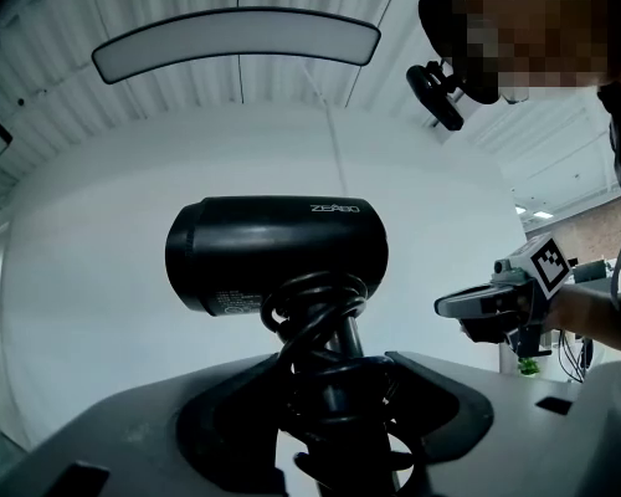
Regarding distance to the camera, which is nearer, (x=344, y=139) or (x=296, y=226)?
(x=296, y=226)

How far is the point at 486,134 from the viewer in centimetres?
113.3

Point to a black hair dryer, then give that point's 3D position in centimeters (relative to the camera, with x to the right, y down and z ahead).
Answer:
(277, 256), at (-1.9, 0.4, 10.6)

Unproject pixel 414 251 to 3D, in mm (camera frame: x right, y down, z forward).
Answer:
(539, 11, 889)

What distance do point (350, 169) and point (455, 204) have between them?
29.77 inches

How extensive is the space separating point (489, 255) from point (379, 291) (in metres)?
0.957

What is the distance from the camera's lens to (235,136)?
96.3 cm

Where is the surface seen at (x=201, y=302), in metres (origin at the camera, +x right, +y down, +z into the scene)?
(-0.070, 0.034, 0.110)

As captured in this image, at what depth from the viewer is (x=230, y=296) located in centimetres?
10.9

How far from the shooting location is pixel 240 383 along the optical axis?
6.6 centimetres

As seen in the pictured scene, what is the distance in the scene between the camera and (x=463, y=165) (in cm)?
118.0

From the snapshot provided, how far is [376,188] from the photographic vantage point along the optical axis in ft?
3.173

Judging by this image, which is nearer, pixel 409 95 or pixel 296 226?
pixel 296 226

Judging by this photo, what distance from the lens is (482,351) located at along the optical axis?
770 mm

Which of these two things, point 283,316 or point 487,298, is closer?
point 283,316

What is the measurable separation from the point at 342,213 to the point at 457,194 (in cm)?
143.5

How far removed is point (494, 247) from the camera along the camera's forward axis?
39.35 inches

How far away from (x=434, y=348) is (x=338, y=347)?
100.5 centimetres
